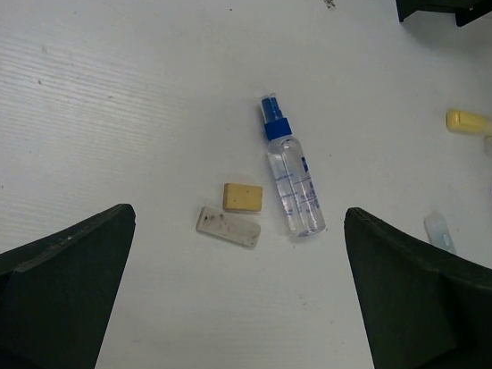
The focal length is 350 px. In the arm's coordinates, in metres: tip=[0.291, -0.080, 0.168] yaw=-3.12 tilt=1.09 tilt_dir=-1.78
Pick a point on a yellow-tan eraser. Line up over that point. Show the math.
Yellow-tan eraser: at (240, 197)
Where the gripper would land: (170, 220)
Gap right in the picture ≈ 0.056 m
Gap up in the picture ≈ 0.021 m
Picture right, in the arm's axes = (cos(yaw), sin(yaw)) = (cos(-3.12), sin(-3.12)) = (-1.000, -0.022)
Picture up, in the arm's axes = (-sin(yaw), cos(yaw)) = (0.022, -1.000)
Move = gap right × picture right + gap up × picture up = 0.056 × (-1.000, -0.022) + 0.021 × (0.022, -1.000) = (-0.056, -0.022) m
Target = tip + move = (0.291, -0.080) + (-0.056, -0.022) = (0.235, -0.102) m
Distance to move = √((-0.056)² + (-0.022)²) = 0.060 m
Already lined up (within 0.02 m)? 0.060 ≥ 0.02, so no
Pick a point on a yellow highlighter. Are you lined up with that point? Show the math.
Yellow highlighter: at (464, 122)
Where the gripper would land: (170, 220)
Gap right in the picture ≈ 0.335 m
Gap up in the picture ≈ 0.119 m
Picture right, in the arm's axes = (cos(yaw), sin(yaw)) = (cos(-3.12), sin(-3.12)) = (-1.000, -0.022)
Picture up, in the arm's axes = (-sin(yaw), cos(yaw)) = (0.022, -1.000)
Move = gap right × picture right + gap up × picture up = 0.335 × (-1.000, -0.022) + 0.119 × (0.022, -1.000) = (-0.332, -0.126) m
Target = tip + move = (0.291, -0.080) + (-0.332, -0.126) = (-0.041, -0.206) m
Distance to move = √((-0.332)² + (-0.126)²) = 0.355 m
Lined up (within 0.02 m)? 0.355 ≥ 0.02, so no
